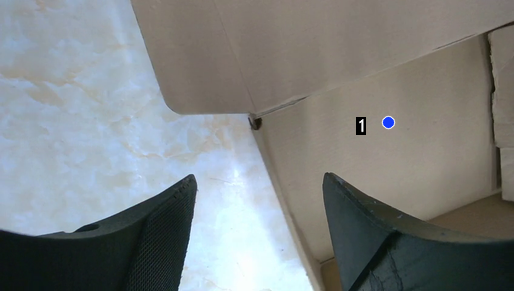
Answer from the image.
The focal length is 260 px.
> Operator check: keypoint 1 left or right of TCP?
right
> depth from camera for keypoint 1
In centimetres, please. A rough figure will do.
26
